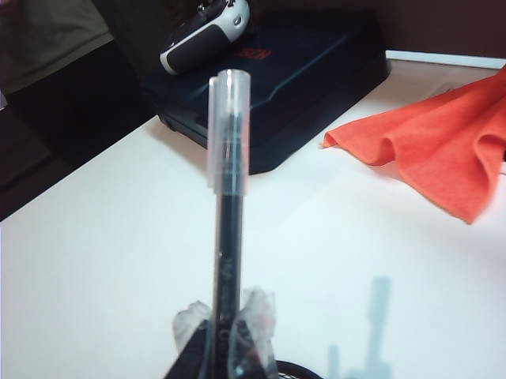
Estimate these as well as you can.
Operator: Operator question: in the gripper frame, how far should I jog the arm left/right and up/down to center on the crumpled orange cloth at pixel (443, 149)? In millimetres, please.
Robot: right 188, down 73
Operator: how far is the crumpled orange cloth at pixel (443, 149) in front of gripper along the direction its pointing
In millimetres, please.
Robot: 267
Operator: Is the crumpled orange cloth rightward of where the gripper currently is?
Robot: Yes.
